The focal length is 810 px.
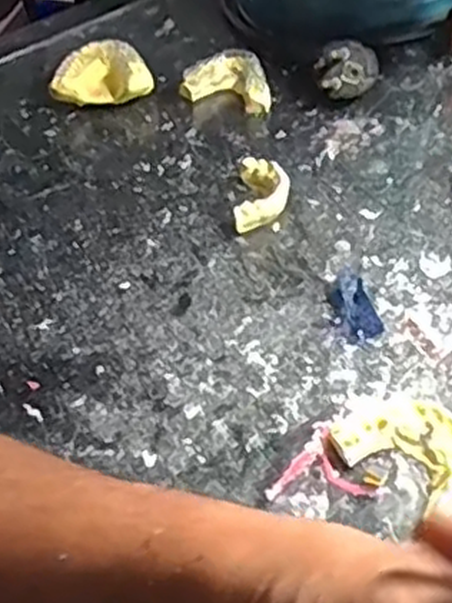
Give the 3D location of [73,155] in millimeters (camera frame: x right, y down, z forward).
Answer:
(-95, -91, 500)

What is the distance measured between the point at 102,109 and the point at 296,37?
145mm

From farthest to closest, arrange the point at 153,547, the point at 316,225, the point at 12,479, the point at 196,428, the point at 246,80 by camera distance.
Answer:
1. the point at 246,80
2. the point at 316,225
3. the point at 196,428
4. the point at 12,479
5. the point at 153,547

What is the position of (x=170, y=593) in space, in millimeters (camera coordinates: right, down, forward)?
(-15, 79, 220)

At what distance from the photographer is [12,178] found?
0.49m

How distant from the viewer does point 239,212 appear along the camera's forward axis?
43.6cm

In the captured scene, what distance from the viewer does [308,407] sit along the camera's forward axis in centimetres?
36.4

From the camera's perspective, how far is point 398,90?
526mm

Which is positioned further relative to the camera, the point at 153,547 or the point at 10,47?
the point at 10,47

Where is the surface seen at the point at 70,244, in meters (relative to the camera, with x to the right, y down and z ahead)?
(-0.086, -0.032, 0.446)

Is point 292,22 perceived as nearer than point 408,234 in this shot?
No

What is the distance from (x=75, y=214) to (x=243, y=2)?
10.01 inches

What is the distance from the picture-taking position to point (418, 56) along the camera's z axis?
0.56 m

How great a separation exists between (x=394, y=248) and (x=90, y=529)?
254 mm

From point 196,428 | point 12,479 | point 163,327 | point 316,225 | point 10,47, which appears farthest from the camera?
point 10,47

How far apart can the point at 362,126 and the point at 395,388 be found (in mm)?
202

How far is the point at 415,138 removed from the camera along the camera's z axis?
491 mm

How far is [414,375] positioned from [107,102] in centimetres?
28.3

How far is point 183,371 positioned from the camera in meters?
0.38

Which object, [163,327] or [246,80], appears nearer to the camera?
[163,327]

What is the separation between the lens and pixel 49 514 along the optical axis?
0.765 ft

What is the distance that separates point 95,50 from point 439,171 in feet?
0.81

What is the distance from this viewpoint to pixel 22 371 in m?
0.39
